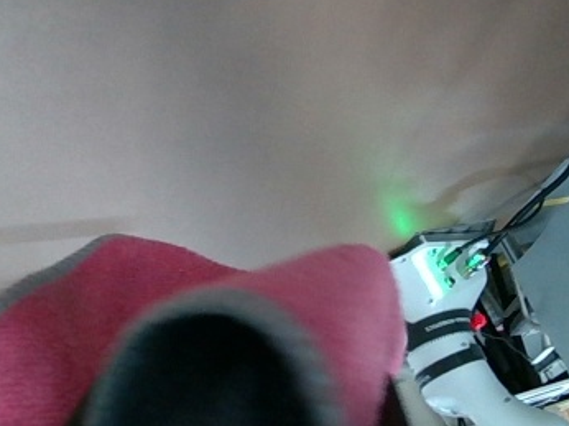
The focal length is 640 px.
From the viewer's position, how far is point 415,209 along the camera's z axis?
0.877 meters

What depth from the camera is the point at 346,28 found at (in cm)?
55.7

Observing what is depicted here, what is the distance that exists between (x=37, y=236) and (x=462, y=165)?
516 millimetres

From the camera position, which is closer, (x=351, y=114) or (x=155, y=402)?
(x=155, y=402)

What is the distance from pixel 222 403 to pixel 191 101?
0.457 metres

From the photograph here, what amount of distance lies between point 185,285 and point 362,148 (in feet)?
1.817

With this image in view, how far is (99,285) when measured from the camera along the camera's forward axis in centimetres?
18.1

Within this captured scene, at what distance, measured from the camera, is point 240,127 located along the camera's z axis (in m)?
0.622

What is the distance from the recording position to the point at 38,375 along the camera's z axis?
0.160 meters

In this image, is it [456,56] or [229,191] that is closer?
[456,56]

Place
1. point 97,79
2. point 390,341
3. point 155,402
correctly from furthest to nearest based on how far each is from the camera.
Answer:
point 97,79 > point 390,341 > point 155,402

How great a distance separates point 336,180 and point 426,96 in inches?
5.81

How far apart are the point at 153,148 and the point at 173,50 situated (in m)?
0.120

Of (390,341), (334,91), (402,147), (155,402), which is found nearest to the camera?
(155,402)

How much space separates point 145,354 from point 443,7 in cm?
52.2

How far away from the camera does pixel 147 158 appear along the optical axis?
0.616 m

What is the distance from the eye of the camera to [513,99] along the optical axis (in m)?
0.729

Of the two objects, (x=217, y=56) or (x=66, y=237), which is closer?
(x=217, y=56)

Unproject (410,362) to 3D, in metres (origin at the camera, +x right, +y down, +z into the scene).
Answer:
(0.181, 0.214, 0.932)

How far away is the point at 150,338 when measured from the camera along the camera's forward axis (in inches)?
5.16

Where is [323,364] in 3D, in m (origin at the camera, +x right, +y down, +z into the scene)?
(0.007, 0.029, 0.124)

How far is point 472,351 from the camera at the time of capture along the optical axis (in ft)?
3.051

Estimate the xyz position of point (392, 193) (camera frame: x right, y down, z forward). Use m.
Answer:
(0.138, -0.026, 0.819)
